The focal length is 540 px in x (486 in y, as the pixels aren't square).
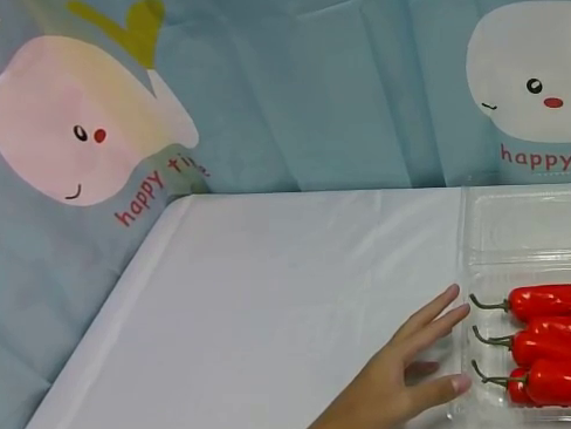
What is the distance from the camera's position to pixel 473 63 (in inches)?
22.22

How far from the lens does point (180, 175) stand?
859 mm

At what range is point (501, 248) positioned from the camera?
610 millimetres

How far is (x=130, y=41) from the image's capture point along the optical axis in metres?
0.645

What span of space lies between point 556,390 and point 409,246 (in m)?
0.287

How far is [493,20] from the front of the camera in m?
0.513

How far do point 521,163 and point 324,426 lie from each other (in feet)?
1.354

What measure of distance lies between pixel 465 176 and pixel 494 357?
27.9cm

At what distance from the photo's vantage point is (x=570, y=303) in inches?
19.80

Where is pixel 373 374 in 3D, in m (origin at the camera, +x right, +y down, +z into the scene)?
(0.073, 0.147, 0.465)

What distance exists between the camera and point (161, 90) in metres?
0.706

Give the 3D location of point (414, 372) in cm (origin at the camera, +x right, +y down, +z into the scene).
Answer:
(12.7, 17.7, 55.2)

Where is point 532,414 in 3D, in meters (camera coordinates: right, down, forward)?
(0.220, 0.208, 0.476)

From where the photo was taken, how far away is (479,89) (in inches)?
23.32

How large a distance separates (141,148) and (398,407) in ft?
1.724

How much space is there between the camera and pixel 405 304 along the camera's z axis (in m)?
0.623

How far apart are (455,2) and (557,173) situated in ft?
0.933
